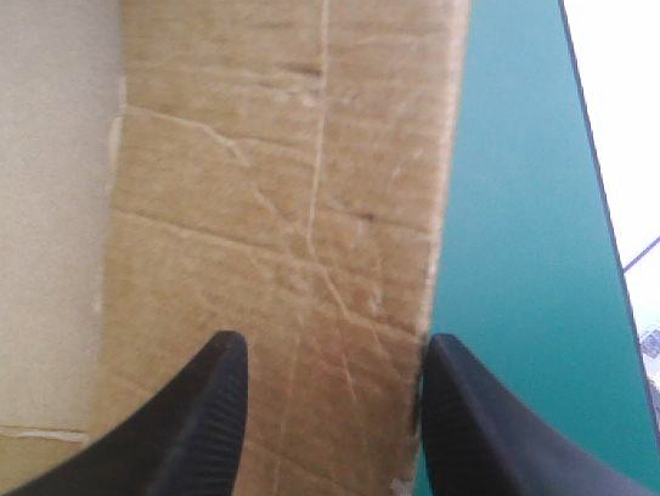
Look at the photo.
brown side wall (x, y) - <294, 198>
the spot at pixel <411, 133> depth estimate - 12.1 centimeters.
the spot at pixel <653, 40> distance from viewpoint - 24.6 centimeters.
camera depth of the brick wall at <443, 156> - No brick wall in view.
